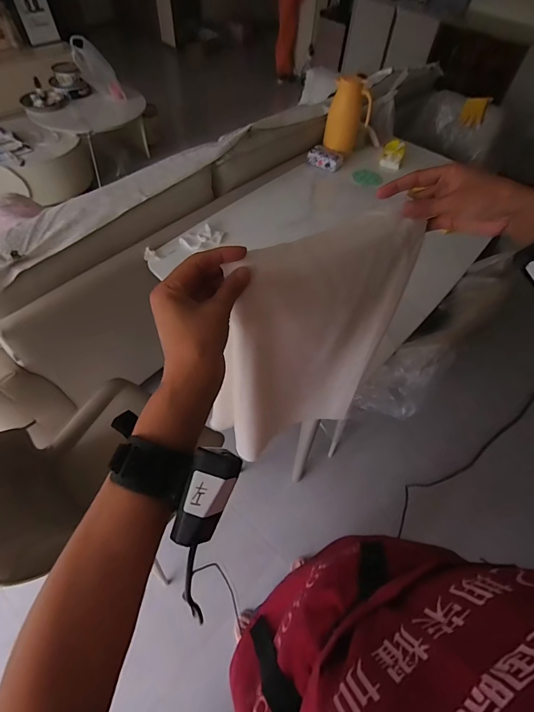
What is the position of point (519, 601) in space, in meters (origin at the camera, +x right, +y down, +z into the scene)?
(0.180, 0.176, 0.257)

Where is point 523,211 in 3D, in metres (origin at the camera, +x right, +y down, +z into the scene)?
(0.280, -0.157, 0.392)

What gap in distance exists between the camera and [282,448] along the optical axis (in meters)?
1.587

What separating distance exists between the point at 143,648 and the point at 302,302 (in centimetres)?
125.8

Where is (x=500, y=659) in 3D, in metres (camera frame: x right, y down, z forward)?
(0.140, 0.182, 0.215)

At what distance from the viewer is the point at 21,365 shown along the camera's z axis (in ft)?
3.710

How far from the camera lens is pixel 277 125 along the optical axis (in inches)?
57.34

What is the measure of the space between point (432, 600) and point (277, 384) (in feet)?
1.179

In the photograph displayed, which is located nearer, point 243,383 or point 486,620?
point 486,620

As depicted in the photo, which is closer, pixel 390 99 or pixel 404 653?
pixel 404 653

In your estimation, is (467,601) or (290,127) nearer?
(467,601)

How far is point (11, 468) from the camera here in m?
0.846

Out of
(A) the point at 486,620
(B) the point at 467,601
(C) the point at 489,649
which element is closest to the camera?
(C) the point at 489,649

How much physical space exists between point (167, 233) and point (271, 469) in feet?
3.493

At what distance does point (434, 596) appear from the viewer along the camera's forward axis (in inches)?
12.22

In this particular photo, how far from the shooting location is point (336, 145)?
1614 mm

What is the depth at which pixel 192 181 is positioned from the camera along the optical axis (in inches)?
51.16

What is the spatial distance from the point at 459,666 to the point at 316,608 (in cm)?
25.1

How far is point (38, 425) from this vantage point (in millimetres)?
1208

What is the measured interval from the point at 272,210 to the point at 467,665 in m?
1.417

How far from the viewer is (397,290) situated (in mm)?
554

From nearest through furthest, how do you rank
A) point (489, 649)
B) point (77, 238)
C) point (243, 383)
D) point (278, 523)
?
point (489, 649) → point (243, 383) → point (77, 238) → point (278, 523)

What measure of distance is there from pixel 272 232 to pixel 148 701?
154.7 cm
